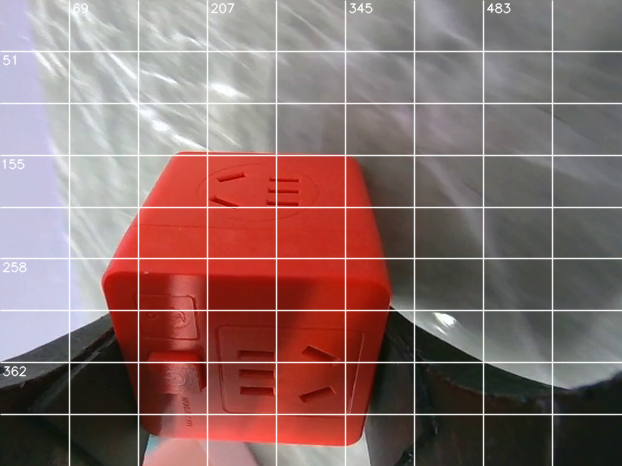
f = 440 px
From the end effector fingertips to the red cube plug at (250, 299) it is 6.0 cm.
